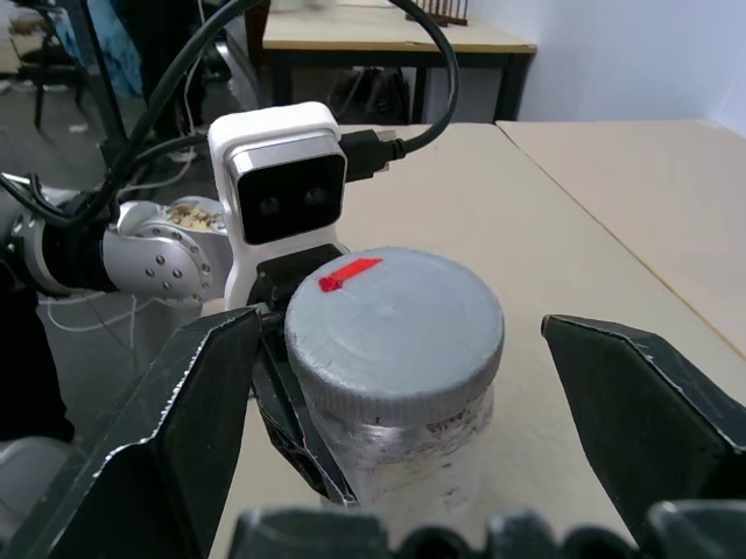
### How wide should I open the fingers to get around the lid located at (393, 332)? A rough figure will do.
Approximately 0.05 meters.

